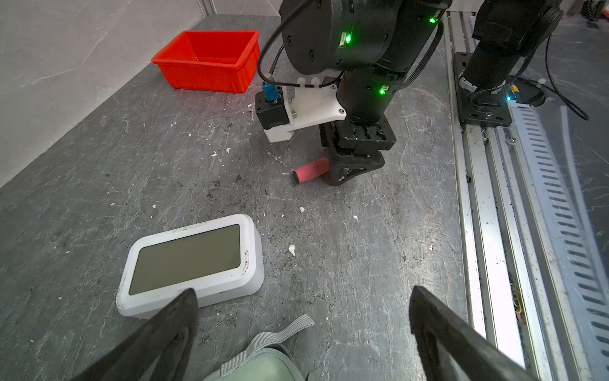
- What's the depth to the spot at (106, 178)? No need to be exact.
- 36cm
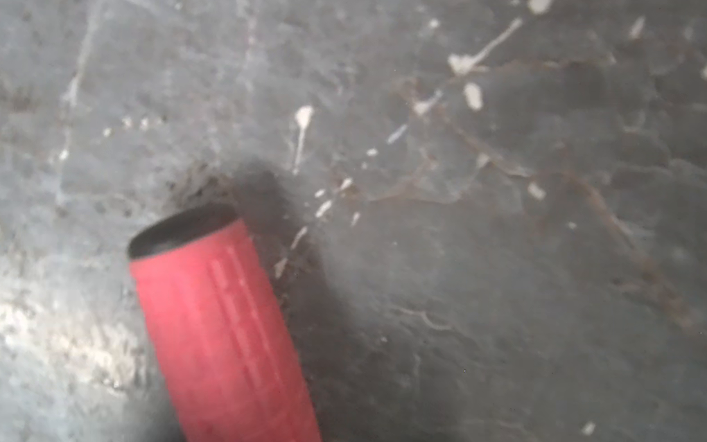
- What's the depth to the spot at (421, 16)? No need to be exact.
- 9cm
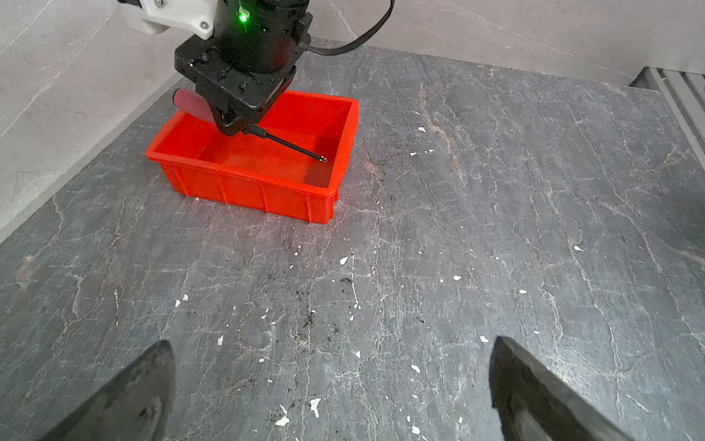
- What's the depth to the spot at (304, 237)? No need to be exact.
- 33cm
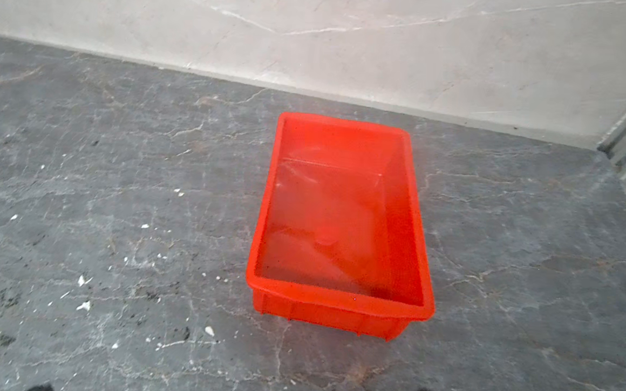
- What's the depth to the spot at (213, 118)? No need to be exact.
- 45cm
